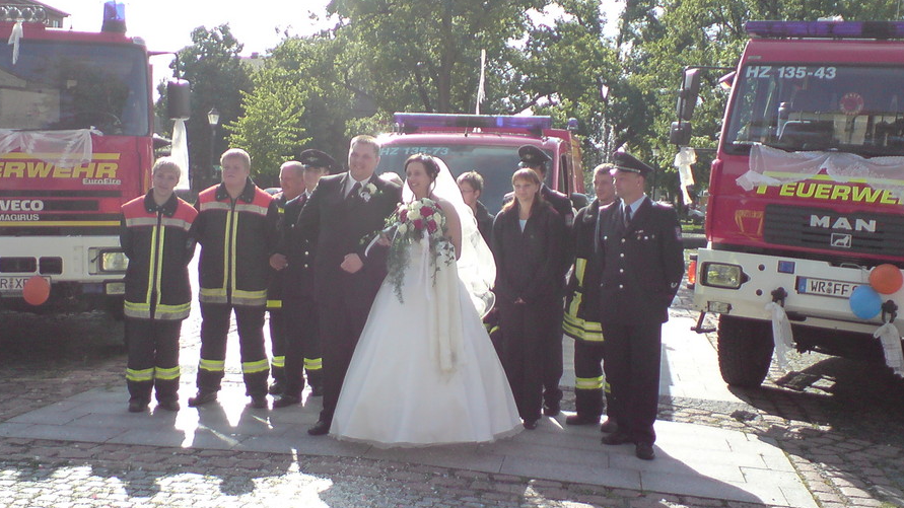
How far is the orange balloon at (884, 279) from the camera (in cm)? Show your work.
Opposite edges: (868, 279), (903, 279)
True span ≈ 24.5 cm
Span in pixels = 903 - 868 = 35 px
Focal length ≈ 1010 px
Distance from the camera = focal length · true span / span in pixels = 1010 · 24.5 / 35 = 707.0 cm
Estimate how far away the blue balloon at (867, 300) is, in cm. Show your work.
Opposite edges: (865, 284), (865, 320)
True span ≈ 24.5 cm
Span in pixels = 320 - 284 = 36 px
Distance from the camera = focal length · true span / span in pixels = 1010 · 24.5 / 36 = 687.4 cm
